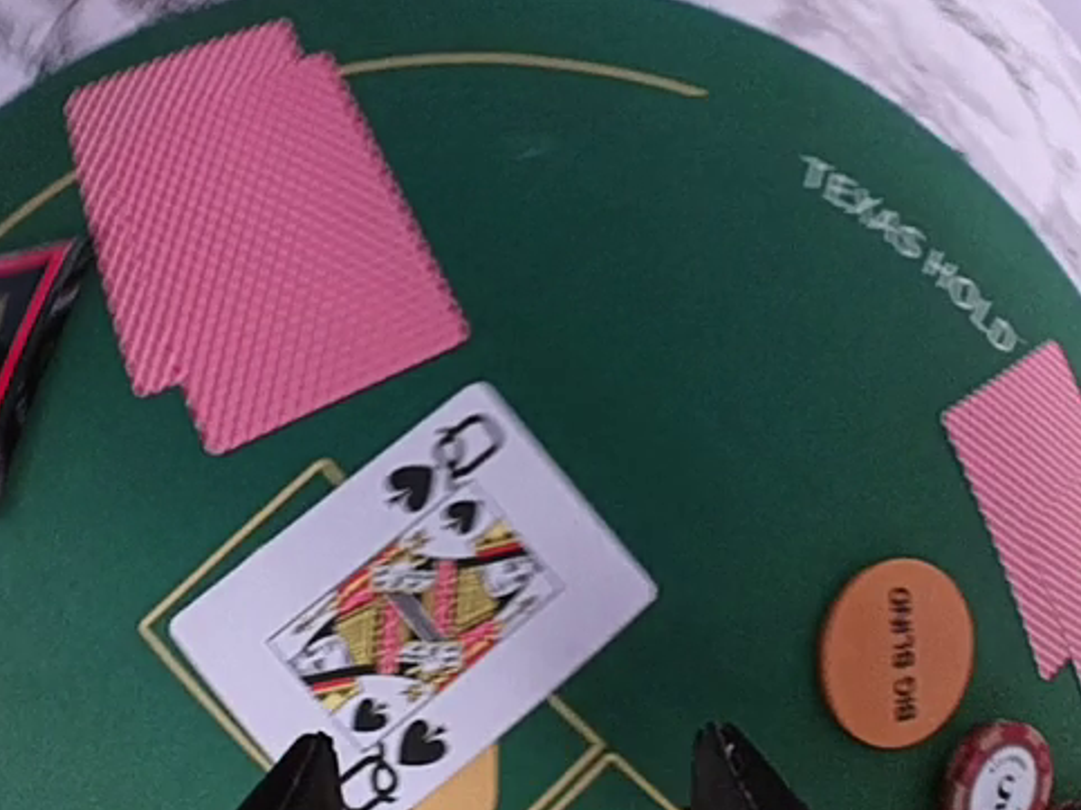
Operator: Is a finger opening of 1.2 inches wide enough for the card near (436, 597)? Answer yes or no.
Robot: No.
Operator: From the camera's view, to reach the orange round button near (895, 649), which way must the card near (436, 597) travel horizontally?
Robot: right
